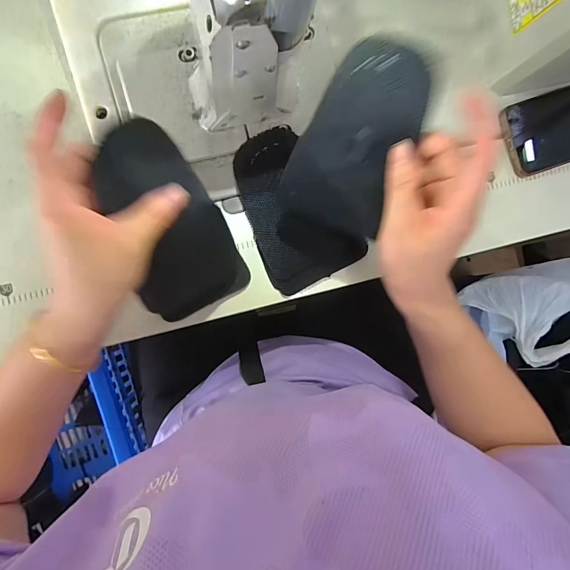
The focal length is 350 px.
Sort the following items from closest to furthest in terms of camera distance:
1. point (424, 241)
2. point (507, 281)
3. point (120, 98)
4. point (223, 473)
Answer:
point (223, 473), point (424, 241), point (120, 98), point (507, 281)

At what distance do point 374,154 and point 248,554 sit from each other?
25.9 cm

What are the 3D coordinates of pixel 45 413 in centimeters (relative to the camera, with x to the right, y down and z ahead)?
(-19.4, 10.4, 28.6)

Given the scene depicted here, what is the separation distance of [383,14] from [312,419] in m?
0.383

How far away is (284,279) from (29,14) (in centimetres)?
35.5

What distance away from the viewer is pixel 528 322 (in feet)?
1.717

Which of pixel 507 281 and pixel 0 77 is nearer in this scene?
pixel 0 77

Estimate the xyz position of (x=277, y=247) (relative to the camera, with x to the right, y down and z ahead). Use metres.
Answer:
(-0.007, -0.036, 0.346)

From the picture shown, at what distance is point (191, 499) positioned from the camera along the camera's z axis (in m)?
0.189

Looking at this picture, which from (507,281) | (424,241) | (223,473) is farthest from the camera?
(507,281)

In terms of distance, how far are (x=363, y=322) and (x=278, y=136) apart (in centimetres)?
26.9

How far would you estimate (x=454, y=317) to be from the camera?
285 mm

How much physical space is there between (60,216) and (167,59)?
0.637ft

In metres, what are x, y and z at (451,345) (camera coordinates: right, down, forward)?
(0.140, 0.051, 0.296)

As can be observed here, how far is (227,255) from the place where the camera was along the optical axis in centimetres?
33.2

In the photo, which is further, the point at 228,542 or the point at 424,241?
the point at 424,241

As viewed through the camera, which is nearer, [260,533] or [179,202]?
[260,533]

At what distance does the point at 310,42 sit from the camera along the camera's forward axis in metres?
0.341

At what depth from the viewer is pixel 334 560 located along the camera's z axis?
167 millimetres

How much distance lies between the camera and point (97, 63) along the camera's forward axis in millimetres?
326

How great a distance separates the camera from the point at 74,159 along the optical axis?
0.806 feet

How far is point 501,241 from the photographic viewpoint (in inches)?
14.87

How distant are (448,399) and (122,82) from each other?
0.424 meters
